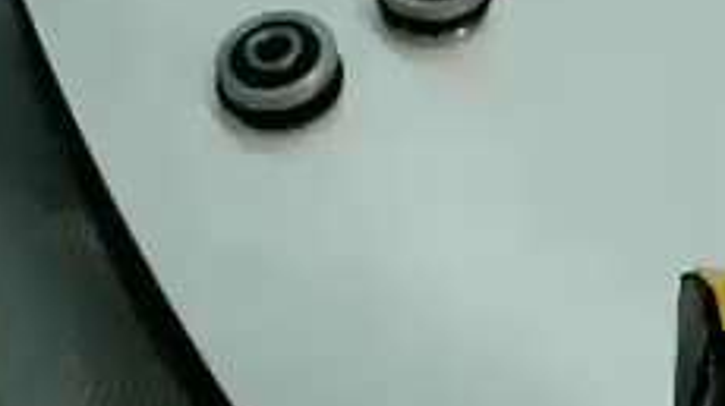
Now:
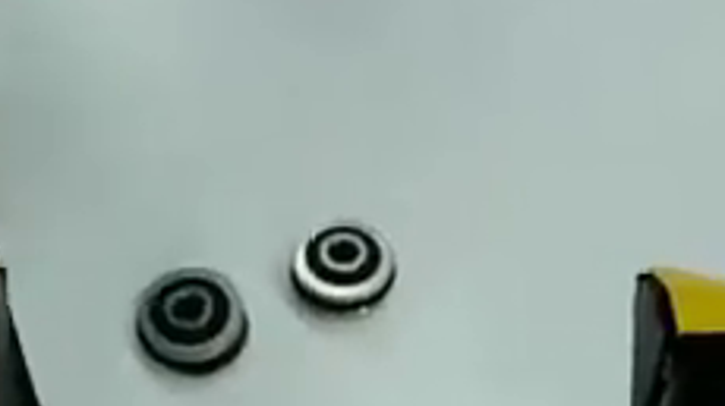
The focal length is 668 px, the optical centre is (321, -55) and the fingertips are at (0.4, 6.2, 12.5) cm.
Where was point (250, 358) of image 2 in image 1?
[345, 99]
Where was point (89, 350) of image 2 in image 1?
[163, 124]
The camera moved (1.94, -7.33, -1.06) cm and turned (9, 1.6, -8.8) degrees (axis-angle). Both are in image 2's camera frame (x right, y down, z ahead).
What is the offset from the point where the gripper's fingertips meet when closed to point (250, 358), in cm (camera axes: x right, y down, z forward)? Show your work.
Match in image 1: (345, 99)
Lens distortion: too large to triangulate
Estimated depth ≈ 22.5 cm
Right of the camera ≈ -2.8 cm
Down from the camera ≈ 16.2 cm
From the fingertips = (right, down, depth) − fingertips = (-2.8, 16.2, 22.5) − (0.4, 6.2, 12.5) = (-3.2, 10.0, 10.0) cm
If I closed now, would that point be between the fingertips? no
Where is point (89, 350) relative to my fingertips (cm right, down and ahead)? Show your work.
Match in image 1: (163, 124)
Lens distortion: too large to triangulate
Estimated depth ≈ 22.1 cm
Right of the camera ≈ -9.3 cm
Down from the camera ≈ 16.3 cm
From the fingertips = (right, down, depth) − fingertips = (-9.3, 16.3, 22.1) − (0.4, 6.2, 12.5) = (-9.7, 10.1, 9.6) cm
If I closed now, would that point be between the fingertips? no
